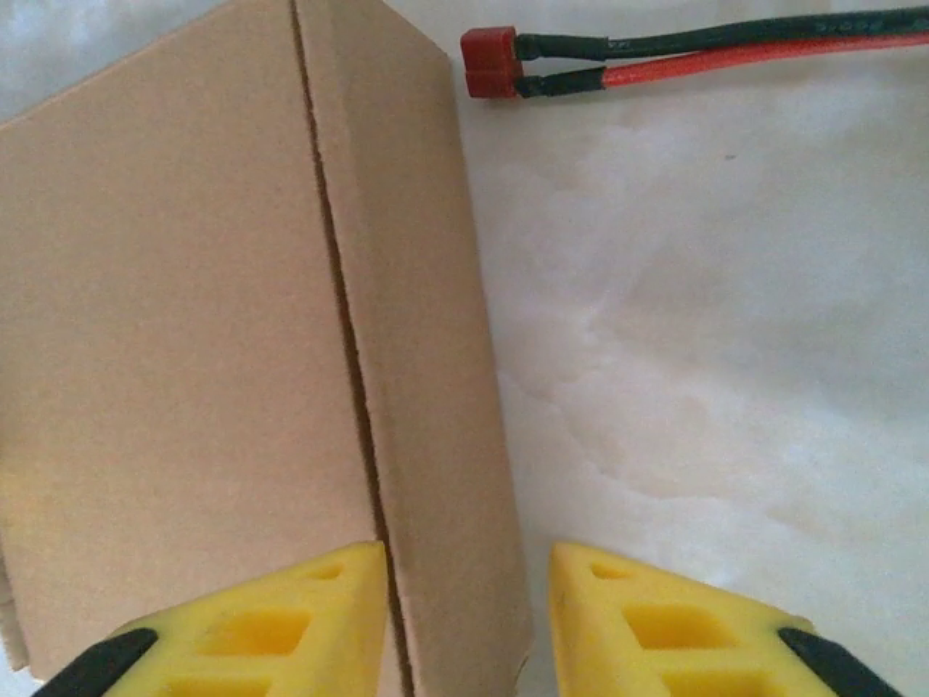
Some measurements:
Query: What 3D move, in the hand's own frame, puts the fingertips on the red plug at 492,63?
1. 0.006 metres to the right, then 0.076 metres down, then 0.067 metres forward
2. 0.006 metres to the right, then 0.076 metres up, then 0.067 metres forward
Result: 2
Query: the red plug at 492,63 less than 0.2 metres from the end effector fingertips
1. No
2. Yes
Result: 2
